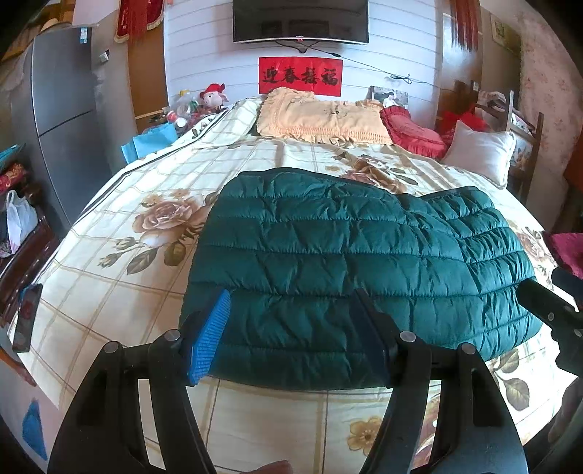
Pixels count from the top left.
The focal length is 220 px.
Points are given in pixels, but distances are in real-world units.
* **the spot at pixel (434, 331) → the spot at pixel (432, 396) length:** 3.7in
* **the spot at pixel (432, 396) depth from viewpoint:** 6.1in
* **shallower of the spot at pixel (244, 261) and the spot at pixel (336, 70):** the spot at pixel (244, 261)
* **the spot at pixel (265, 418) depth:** 6.3in
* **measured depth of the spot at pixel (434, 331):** 5.8in
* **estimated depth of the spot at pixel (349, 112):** 38.9in
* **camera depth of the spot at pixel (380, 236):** 7.9in
